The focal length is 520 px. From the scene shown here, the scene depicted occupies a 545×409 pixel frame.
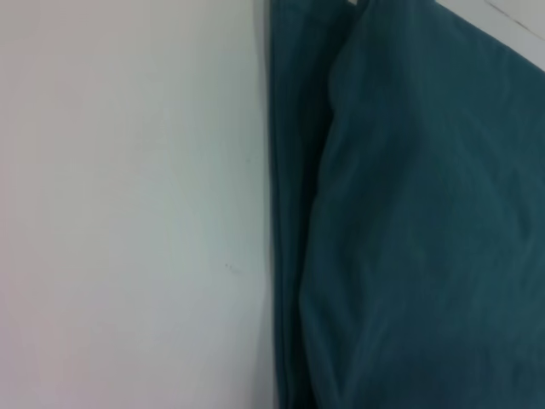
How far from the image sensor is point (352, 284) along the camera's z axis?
0.687 ft

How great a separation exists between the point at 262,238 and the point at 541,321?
0.551 feet

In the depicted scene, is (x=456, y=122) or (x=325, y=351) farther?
(x=456, y=122)

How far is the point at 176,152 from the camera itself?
0.664 ft

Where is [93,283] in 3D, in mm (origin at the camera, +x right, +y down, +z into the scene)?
(-57, 25, 172)

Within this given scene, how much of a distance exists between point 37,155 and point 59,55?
0.039 m

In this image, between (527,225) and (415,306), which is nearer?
(415,306)

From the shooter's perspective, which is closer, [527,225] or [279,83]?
[279,83]

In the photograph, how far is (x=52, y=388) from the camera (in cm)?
15.7

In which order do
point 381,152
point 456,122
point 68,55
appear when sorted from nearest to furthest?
point 68,55 < point 381,152 < point 456,122

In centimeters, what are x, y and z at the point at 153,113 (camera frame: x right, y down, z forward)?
(-4.4, -3.7, 20.1)

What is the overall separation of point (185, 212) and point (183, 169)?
0.69 inches

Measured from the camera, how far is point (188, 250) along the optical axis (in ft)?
0.636

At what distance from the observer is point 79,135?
18.3cm

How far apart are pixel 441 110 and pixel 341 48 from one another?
5.6cm

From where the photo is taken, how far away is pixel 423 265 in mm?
227

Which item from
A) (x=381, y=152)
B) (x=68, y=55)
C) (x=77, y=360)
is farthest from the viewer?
(x=381, y=152)

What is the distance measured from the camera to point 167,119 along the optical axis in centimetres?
20.4

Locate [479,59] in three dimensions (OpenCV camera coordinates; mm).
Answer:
(117, -82, 290)

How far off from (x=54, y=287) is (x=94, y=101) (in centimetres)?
6.8

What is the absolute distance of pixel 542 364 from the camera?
0.279 meters

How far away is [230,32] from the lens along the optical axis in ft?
0.769

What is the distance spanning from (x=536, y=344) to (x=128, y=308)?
218 mm
